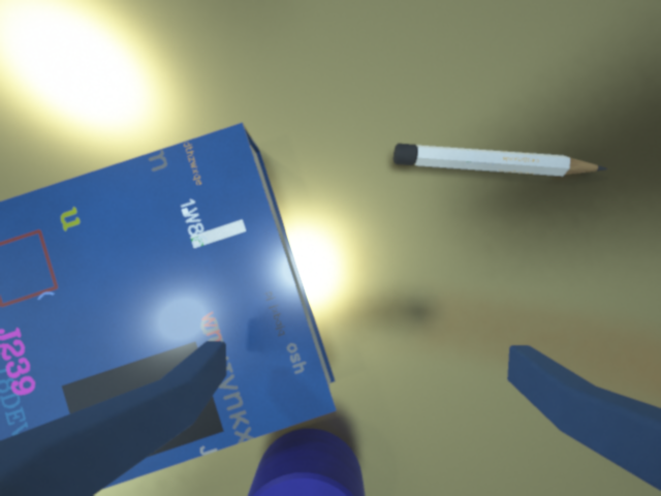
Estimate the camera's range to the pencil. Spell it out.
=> Fifteen centimetres
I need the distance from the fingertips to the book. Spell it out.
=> Eight centimetres
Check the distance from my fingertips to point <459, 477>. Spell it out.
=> Ten centimetres
